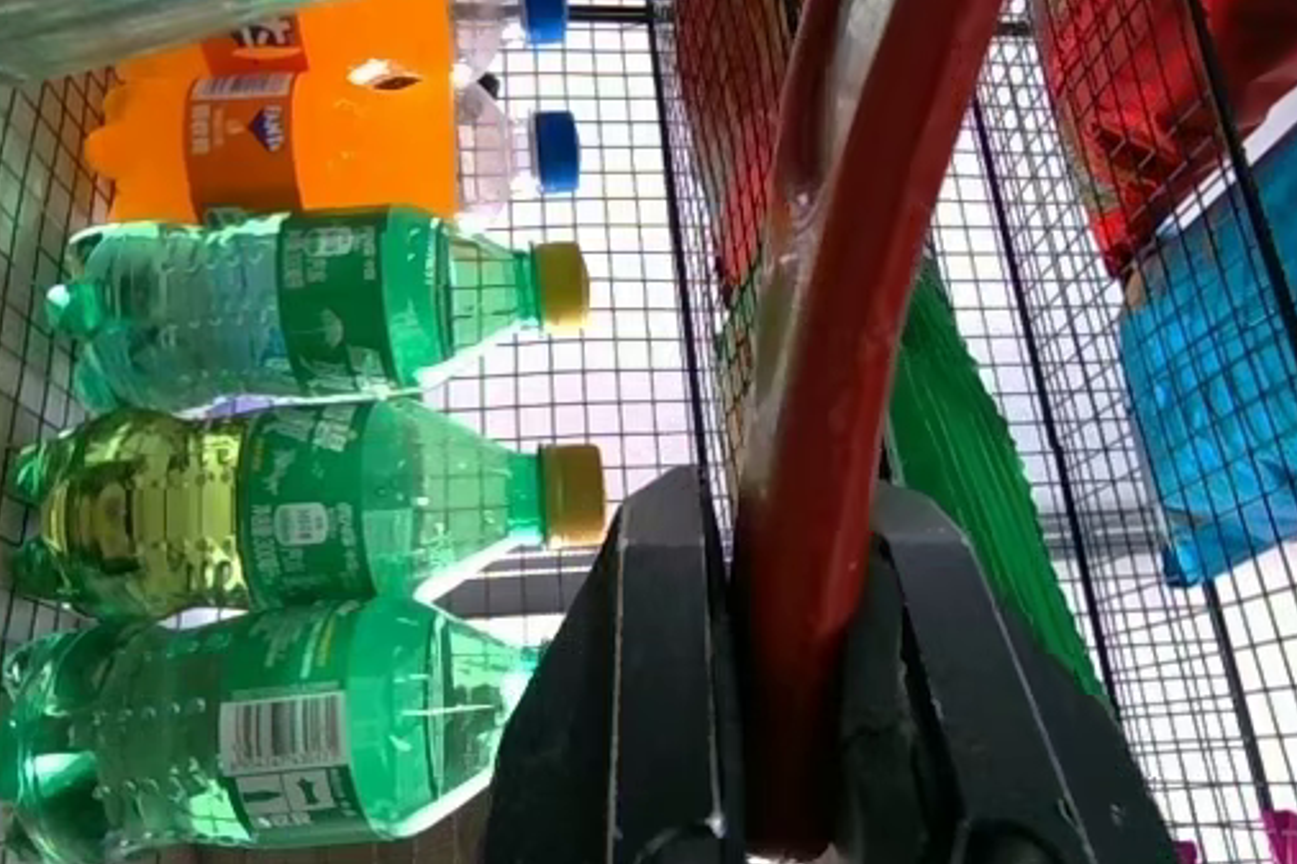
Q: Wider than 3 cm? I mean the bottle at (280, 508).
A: yes
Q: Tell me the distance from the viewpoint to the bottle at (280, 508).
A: ~27.0 cm
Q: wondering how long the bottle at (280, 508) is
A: ~15.4 cm
